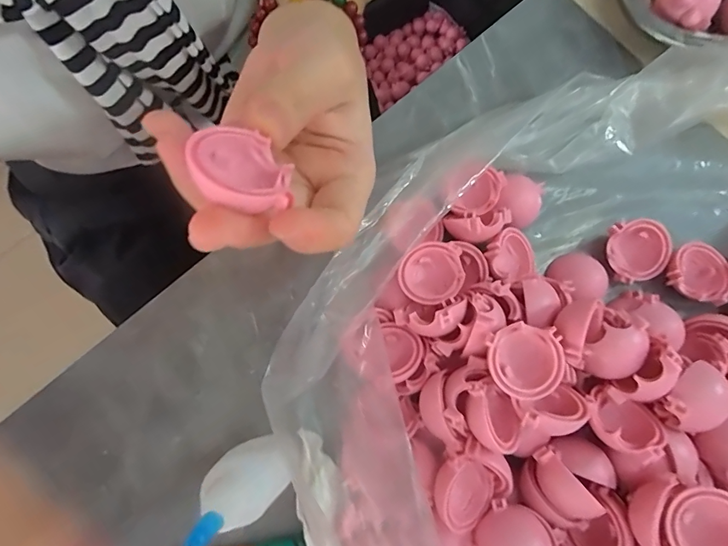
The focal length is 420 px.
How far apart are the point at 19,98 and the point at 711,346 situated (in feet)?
1.189

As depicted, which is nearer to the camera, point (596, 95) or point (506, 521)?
point (506, 521)

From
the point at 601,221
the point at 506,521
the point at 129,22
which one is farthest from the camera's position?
the point at 601,221

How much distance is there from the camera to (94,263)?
1.214ft

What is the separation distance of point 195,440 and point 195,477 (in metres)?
0.016

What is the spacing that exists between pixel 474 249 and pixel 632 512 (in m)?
0.122

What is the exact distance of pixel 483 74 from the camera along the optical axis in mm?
236

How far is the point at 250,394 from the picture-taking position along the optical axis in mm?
205

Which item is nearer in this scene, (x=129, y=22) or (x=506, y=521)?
(x=506, y=521)

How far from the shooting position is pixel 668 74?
213 millimetres

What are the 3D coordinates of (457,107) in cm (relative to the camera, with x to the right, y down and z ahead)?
(5.3, -9.3, 23.6)

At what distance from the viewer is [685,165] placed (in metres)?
0.228

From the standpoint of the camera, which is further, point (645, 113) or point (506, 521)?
point (645, 113)

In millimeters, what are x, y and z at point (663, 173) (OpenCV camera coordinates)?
(163, -54, 228)

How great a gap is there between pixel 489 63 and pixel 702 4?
0.108 m

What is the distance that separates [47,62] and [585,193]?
0.283 metres

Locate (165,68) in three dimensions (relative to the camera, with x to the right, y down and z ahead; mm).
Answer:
(-109, -112, 230)

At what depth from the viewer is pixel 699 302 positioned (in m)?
0.210

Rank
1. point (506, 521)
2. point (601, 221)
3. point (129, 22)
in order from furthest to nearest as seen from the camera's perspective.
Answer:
point (601, 221) > point (129, 22) > point (506, 521)

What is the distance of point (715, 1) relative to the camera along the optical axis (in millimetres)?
216

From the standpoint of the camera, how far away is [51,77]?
21.5cm

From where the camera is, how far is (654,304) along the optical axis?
0.196m

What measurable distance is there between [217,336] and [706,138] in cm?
28.3
